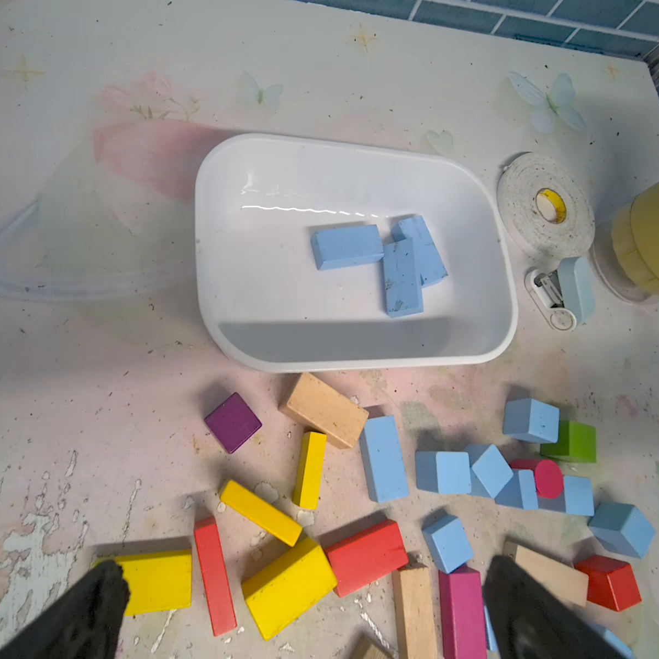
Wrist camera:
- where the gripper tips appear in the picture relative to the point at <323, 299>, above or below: below
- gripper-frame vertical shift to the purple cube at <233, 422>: 6.7 centimeters down
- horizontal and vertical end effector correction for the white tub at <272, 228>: 2.7 centimeters left, 3.2 centimeters up
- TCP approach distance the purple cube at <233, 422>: 14.5 centimeters
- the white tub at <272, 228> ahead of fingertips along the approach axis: 27.3 centimeters
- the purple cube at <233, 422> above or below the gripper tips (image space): above
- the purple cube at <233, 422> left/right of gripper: left
